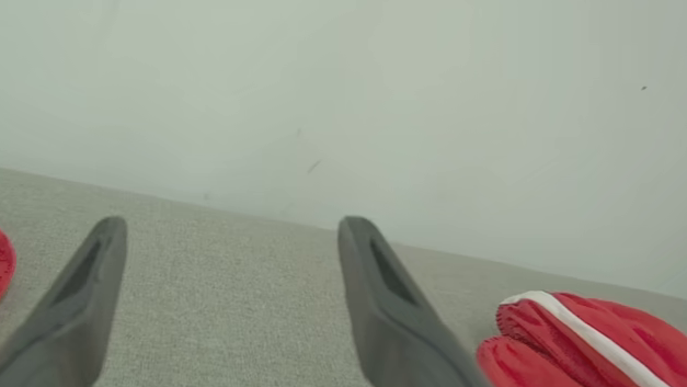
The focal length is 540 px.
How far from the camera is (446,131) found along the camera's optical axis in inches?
26.60

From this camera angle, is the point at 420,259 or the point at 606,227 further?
the point at 606,227

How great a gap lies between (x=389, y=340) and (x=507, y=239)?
72.9cm

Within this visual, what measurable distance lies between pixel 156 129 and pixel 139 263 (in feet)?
0.902

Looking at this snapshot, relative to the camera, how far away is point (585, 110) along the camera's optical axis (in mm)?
715

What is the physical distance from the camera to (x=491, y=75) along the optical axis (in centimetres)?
65.8

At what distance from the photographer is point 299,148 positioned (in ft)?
2.074

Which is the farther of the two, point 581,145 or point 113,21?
point 581,145

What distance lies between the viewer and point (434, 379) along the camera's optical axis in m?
0.074

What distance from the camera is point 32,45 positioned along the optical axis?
49.3 centimetres

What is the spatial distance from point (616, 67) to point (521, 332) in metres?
0.457

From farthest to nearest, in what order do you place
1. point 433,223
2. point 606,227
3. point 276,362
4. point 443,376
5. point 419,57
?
point 606,227
point 433,223
point 419,57
point 276,362
point 443,376

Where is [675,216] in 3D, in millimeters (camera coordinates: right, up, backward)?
(448, -31, -838)

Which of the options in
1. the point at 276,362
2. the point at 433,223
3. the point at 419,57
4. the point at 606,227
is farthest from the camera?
the point at 606,227

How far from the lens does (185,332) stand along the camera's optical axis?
0.294 metres

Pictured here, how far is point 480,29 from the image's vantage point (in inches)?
24.73

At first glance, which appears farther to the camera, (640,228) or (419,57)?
(640,228)

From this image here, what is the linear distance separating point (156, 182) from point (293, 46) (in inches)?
8.70

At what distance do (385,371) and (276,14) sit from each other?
20.60 inches

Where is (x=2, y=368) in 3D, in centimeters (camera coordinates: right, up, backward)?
(-4.5, -2.4, -6.4)

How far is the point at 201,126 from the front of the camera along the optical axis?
58.6 cm

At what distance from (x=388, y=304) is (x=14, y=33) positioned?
1.816 ft

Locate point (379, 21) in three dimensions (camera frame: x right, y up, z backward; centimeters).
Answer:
(3.7, 18.5, -59.1)
